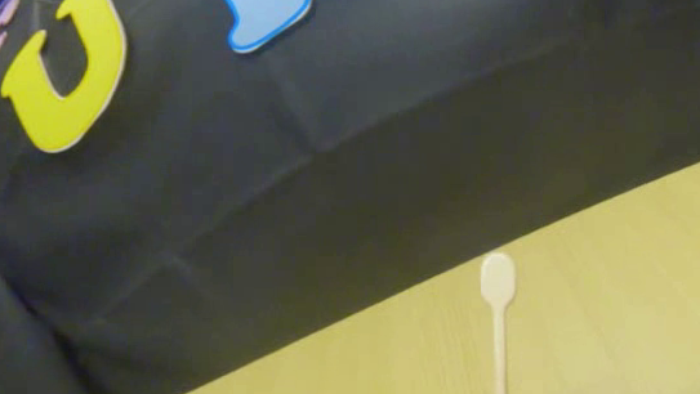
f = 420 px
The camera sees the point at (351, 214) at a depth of 19.9 inches.
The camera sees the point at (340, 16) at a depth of 16.5 inches.
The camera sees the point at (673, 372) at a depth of 7.8 inches.
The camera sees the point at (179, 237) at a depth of 22.4 inches.
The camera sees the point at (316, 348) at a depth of 19.7 inches.
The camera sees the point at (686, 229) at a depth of 12.1 inches.
